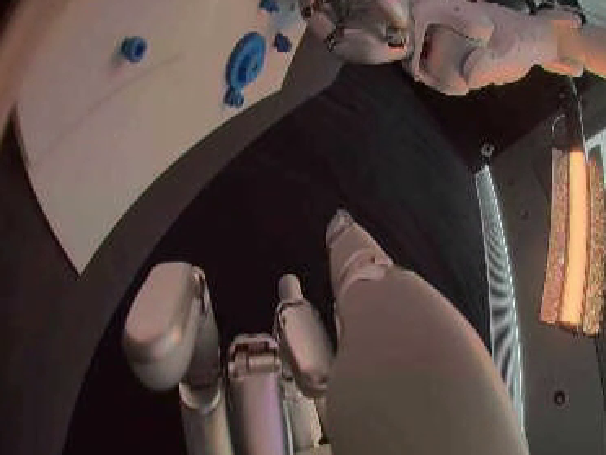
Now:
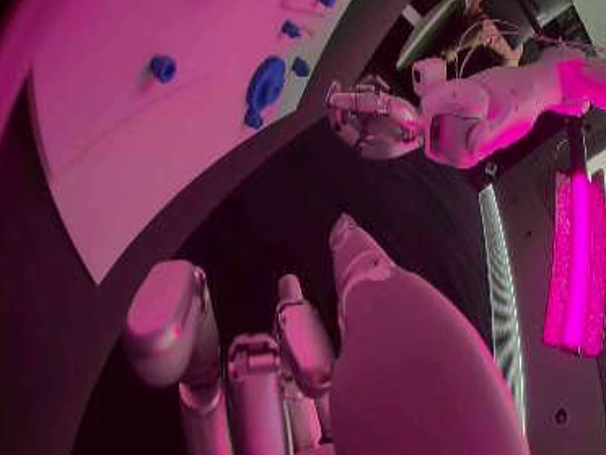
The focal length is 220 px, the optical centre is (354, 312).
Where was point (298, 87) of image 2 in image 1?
[281, 64]
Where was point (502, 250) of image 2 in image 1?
[499, 232]
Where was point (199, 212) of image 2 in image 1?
[183, 197]
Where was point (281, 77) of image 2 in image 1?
[261, 54]
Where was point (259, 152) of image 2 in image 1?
[244, 133]
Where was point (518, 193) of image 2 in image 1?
[515, 174]
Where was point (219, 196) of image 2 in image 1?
[203, 180]
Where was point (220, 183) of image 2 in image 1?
[204, 166]
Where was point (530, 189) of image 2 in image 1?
[526, 171]
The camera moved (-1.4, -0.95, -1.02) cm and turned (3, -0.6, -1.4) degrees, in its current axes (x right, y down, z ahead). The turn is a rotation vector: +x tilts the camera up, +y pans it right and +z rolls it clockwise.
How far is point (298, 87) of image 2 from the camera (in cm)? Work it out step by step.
Same point in image 1: (281, 64)
Lens distortion: too large to triangulate
Depth by eye ≈ 29.4 cm
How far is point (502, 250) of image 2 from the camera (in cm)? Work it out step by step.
Same point in image 1: (499, 232)
Lens distortion: too large to triangulate
Depth by eye ≈ 179.8 cm
